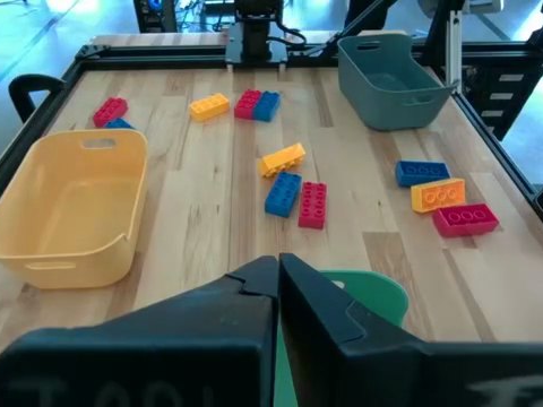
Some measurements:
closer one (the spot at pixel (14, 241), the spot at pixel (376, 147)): spot at pixel (14, 241)
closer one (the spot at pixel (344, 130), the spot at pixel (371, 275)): spot at pixel (371, 275)
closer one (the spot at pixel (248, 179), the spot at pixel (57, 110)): spot at pixel (248, 179)
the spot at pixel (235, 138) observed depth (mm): 583
